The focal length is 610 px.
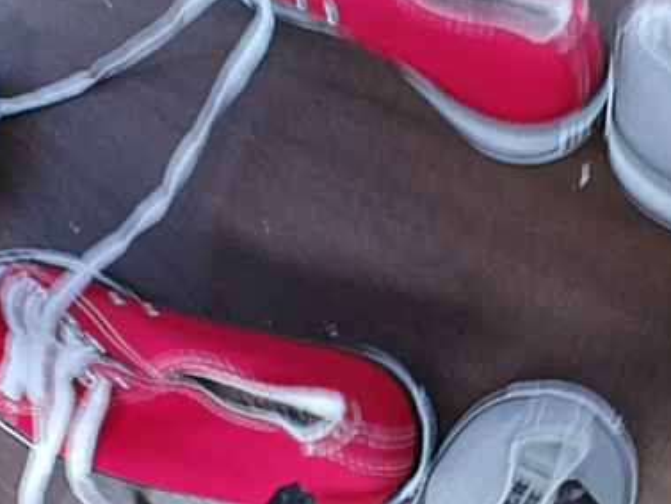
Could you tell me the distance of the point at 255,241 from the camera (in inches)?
10.20

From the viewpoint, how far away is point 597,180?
0.210m

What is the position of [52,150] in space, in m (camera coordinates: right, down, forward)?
(-0.169, -0.056, 0.329)

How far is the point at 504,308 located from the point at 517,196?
4.3 centimetres

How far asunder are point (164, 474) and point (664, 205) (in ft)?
0.662

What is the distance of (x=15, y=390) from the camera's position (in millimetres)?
240

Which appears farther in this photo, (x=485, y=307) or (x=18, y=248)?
(x=18, y=248)

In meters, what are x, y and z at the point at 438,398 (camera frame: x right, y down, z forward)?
(0.037, 0.054, 0.214)

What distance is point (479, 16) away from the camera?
17.5cm

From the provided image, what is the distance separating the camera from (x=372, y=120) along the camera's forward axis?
0.831 feet

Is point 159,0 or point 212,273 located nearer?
point 212,273

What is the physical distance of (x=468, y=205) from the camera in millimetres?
228

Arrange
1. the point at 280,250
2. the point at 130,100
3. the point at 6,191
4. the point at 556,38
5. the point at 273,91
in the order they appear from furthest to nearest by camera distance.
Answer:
the point at 6,191, the point at 130,100, the point at 273,91, the point at 280,250, the point at 556,38

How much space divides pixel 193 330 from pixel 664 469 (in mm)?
167

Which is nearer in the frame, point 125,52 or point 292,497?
point 292,497

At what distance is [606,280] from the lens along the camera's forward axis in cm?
20.1

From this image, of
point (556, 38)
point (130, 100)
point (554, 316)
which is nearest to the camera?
point (556, 38)

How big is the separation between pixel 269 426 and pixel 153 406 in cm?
6.1

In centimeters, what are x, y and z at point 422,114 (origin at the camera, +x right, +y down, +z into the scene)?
(3.6, -5.7, 24.5)

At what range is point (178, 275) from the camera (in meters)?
0.270

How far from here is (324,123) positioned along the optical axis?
0.262m

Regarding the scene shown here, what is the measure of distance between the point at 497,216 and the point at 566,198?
1.07 inches

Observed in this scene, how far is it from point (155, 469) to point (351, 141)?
0.508ft
